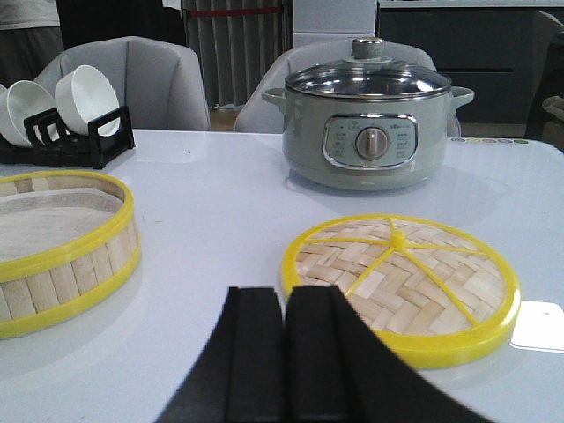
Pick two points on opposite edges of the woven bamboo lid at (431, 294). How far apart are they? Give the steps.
Physical size: about 21.4 cm
Endpoints: (315, 227), (506, 338)
Size in pixels = sqrt((506 - 315)^2 + (338 - 227)^2) = 221 px
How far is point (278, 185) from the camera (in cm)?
64.9
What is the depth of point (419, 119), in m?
0.558
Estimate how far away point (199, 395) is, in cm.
7.4
